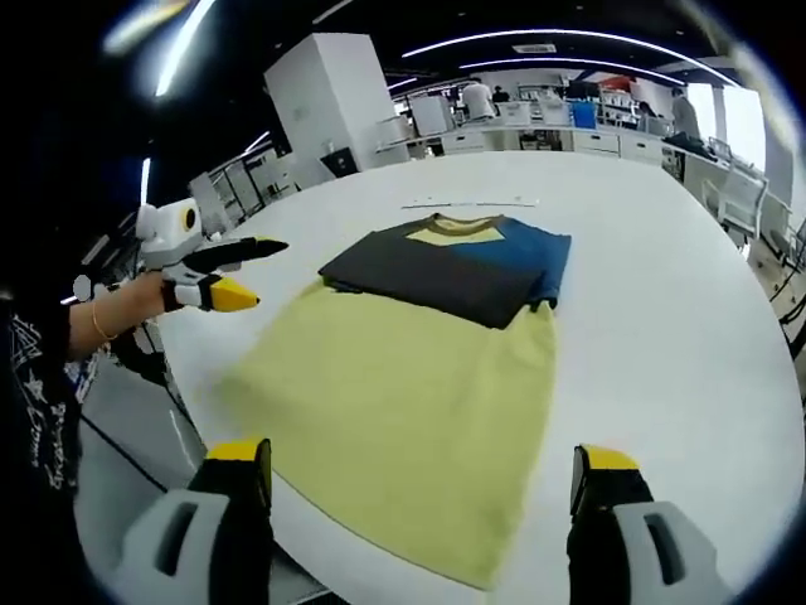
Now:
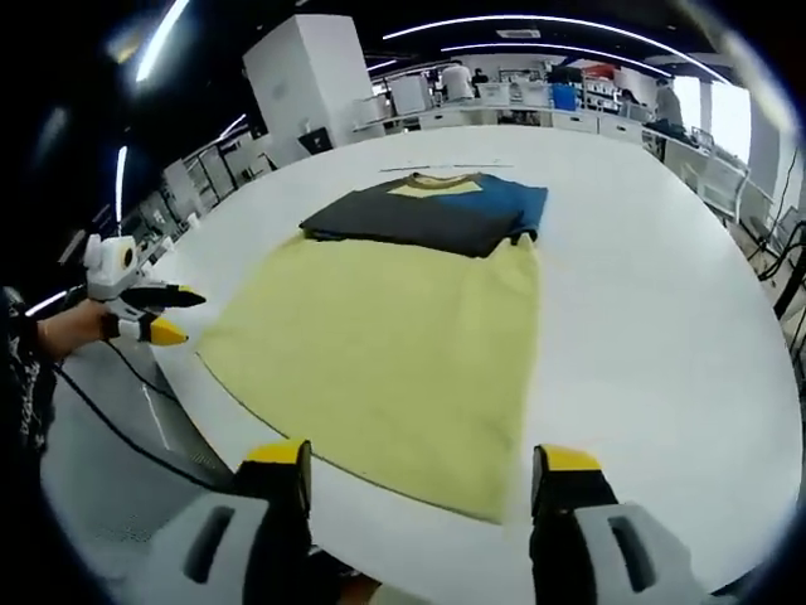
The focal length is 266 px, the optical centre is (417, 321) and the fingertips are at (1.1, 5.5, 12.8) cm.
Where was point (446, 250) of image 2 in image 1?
[464, 316]
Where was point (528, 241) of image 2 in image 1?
[547, 309]
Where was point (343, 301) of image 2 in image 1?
[359, 369]
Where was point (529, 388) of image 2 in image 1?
[532, 474]
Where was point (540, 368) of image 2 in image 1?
[545, 455]
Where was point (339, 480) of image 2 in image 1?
[356, 545]
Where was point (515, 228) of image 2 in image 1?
[536, 294]
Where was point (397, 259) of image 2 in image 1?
[413, 322]
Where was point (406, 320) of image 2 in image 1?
[419, 398]
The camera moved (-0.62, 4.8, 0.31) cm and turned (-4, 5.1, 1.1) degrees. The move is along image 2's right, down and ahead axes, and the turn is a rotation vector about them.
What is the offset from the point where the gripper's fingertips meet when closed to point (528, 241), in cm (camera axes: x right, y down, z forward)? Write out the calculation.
Match in image 1: (547, 309)
Lens distortion: too large to triangulate
Depth by eye ~ 23.4 cm
Right of the camera ~ 10.8 cm
Down from the camera ~ -7.8 cm
Offset = (right, down, depth) - fingertips = (10.8, -7.8, 23.4) - (1.1, 5.5, 12.8) = (9.7, -13.3, 10.6) cm
Would the fingertips close on that exact spot? no
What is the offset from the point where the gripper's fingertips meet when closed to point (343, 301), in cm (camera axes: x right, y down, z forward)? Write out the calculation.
Match in image 1: (359, 369)
Lens distortion: small
Without the rotation = (359, 369) rotated by (4, -5.1, -1.1) degrees = (335, 352)
Shift in y = 352 - 301 = 51 px
Pixels from centre = 352 - 321 = 31 px
Depth = (focal length * move down - pixels from centre * move ahead) / shift = (266 * 4.8 - 31 * 0.31) / 51 = (1276.8 - 9.61) / 51 = 1267.19 / 51 = 24.8 cm
Right of the camera ~ -7.1 cm
Down from the camera ~ -1.9 cm
Offset = (right, down, depth) - fingertips = (-7.1, -1.9, 24.8) - (1.1, 5.5, 12.8) = (-8.2, -7.4, 12.0) cm
Would the fingertips close on that exact spot? no
